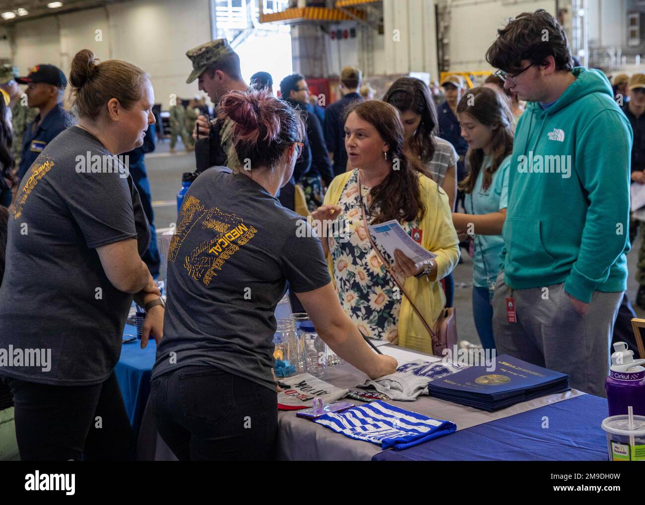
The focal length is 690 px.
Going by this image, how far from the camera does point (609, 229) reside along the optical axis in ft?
6.89

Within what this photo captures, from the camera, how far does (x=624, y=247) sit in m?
2.19

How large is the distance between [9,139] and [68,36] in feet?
91.2

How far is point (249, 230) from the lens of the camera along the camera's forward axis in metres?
1.64

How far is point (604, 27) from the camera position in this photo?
63.3 feet

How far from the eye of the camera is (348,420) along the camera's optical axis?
174cm

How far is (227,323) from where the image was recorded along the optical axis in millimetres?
1640

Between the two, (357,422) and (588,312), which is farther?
(588,312)

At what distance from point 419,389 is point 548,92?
107 centimetres

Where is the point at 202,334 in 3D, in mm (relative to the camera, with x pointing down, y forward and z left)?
(196, 1644, 288)

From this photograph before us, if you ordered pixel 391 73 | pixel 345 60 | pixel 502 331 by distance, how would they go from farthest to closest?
pixel 345 60 > pixel 391 73 > pixel 502 331

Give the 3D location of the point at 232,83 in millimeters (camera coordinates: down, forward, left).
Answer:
(-850, 3447, 452)

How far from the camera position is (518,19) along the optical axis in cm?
223

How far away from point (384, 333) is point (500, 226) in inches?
29.0

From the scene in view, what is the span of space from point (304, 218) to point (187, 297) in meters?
0.36

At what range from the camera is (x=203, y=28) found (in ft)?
80.5

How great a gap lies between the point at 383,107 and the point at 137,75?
1.11m

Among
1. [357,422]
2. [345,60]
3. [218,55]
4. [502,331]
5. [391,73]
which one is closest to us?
[357,422]

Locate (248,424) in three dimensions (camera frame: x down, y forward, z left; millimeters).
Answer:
(417, 1668, 179)

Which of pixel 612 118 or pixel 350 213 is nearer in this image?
pixel 612 118

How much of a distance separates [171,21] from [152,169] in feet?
36.6

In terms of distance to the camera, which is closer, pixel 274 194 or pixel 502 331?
pixel 274 194

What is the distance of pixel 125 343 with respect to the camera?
2.69 m
